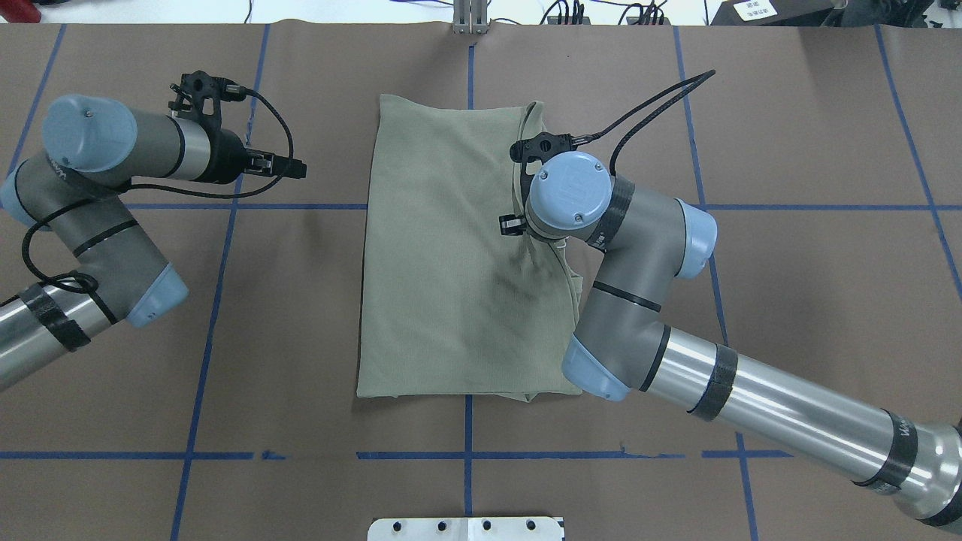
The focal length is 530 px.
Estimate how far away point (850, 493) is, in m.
0.745
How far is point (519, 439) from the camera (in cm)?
76.7
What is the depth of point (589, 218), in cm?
51.4
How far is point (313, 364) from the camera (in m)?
0.801
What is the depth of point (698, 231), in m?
0.529
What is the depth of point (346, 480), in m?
0.741
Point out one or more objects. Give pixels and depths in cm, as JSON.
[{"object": "aluminium frame post", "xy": [470, 16], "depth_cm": 98.6}, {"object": "red bottle", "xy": [14, 11], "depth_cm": 111.8}]
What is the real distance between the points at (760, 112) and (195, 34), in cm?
109.2
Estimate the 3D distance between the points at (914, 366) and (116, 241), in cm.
112.2
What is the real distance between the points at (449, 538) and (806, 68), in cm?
105.6
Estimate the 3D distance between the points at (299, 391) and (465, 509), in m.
0.299
